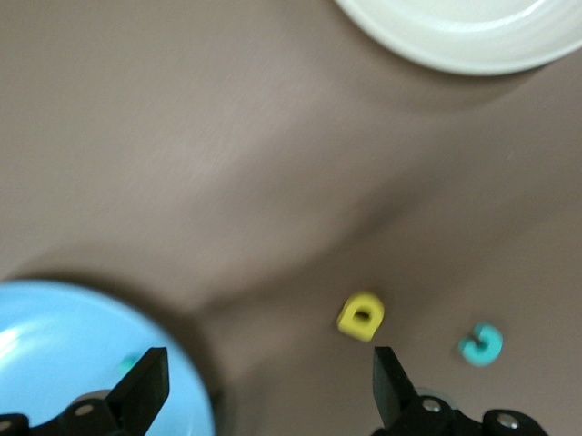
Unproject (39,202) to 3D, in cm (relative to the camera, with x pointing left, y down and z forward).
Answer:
(15.1, -1.2, 20.8)

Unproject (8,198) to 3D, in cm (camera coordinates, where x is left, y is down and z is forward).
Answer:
(16.8, -1.4, 20.6)

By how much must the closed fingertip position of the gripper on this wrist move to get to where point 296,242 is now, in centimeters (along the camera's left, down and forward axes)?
(-1.2, -5.0, 5.4)

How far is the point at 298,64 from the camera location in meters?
0.20

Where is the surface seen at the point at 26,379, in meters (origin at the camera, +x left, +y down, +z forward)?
(0.168, 0.099, 0.221)

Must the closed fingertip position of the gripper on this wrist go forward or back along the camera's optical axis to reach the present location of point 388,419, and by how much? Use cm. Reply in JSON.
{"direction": "back", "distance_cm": 4.1}

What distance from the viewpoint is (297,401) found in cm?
23.7

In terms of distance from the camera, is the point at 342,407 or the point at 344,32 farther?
the point at 342,407

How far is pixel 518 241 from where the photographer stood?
222 mm

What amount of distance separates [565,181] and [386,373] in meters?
0.18

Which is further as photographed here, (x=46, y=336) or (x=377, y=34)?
(x=46, y=336)

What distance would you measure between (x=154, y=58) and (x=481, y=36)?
0.603 ft

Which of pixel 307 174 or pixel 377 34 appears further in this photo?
pixel 307 174

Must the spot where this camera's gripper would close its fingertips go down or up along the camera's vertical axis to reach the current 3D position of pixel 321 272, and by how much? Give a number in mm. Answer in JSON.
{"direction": "up", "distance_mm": 30}

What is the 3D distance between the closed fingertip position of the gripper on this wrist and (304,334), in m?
0.07

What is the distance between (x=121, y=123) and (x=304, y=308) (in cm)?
15.7

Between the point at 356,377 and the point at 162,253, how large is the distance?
15.0cm

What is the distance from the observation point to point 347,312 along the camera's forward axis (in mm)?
220

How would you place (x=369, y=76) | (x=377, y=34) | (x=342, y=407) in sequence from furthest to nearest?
(x=342, y=407)
(x=369, y=76)
(x=377, y=34)

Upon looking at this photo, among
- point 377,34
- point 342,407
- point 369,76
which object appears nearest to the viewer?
point 377,34

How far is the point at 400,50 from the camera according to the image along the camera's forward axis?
0.18 meters

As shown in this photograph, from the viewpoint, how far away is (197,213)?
0.21 metres

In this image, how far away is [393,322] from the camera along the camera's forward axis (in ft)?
0.75

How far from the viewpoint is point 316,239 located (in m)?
0.22

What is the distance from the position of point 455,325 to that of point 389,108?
0.15 metres

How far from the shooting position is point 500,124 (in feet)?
0.69

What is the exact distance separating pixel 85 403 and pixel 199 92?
0.528 feet
